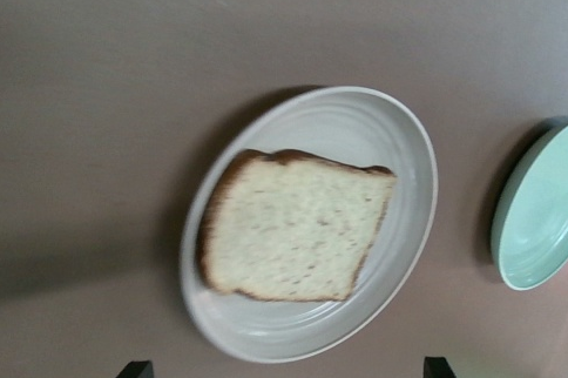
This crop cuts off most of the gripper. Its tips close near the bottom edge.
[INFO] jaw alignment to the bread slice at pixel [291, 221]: Left by 1 cm, up by 4 cm.
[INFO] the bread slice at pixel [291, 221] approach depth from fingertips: 13 cm.
